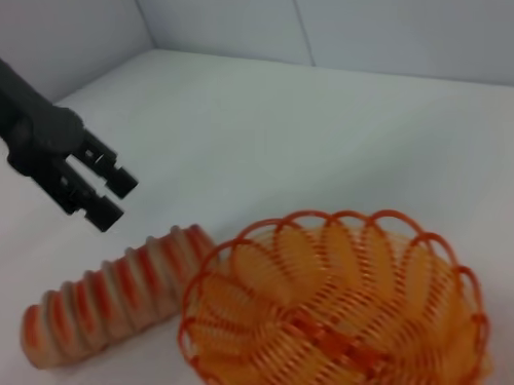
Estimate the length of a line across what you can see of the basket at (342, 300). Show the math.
True size ≈ 17.4 cm
Edge pixels: (184, 297), (481, 297)
Apparent size = 481 − 184 = 297 px
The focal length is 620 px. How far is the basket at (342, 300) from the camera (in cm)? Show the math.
Depth = focal length × true size ÷ apparent size = 620 × 17.4 ÷ 297 = 36.3 cm
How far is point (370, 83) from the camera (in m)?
0.62
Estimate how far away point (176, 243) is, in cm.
44.9
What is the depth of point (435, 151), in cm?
48.2
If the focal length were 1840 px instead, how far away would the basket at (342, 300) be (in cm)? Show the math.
Depth = focal length × true size ÷ apparent size = 1840 × 17.4 ÷ 297 = 107.8 cm
